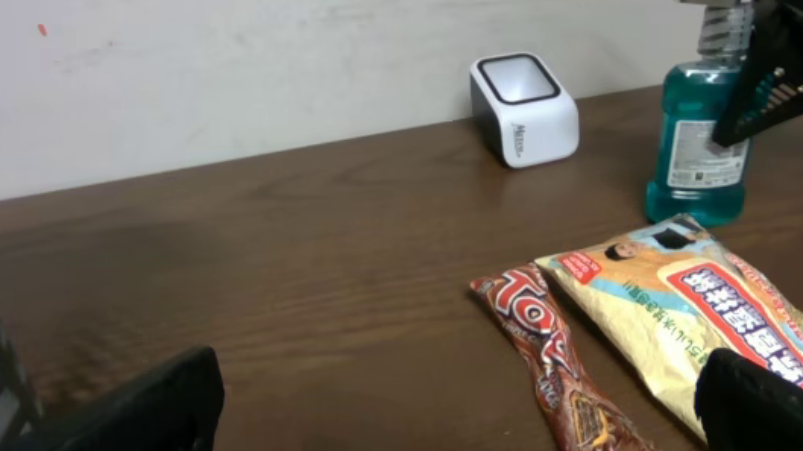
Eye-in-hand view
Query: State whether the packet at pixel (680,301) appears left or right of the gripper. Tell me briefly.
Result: My answer: right.
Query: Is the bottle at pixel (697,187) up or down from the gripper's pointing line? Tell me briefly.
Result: Move down.
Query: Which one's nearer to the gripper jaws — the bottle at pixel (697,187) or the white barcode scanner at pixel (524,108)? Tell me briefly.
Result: The closer one is the bottle.
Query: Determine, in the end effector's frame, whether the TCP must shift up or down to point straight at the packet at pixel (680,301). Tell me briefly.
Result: Move the gripper down.
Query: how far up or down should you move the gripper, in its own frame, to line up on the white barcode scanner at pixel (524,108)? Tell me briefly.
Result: Move the gripper 6.2 cm down.
